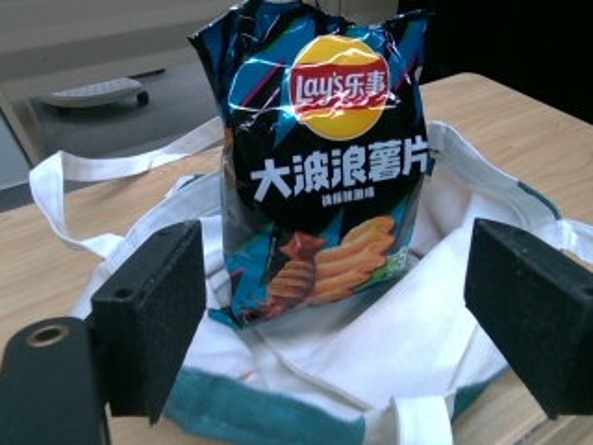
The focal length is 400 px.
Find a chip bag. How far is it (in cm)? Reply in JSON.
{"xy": [312, 75], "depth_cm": 21.9}
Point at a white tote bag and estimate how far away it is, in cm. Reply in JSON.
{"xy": [364, 369], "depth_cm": 23.7}
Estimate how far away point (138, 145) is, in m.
1.59
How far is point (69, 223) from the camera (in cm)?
39.0
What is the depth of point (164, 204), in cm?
30.4
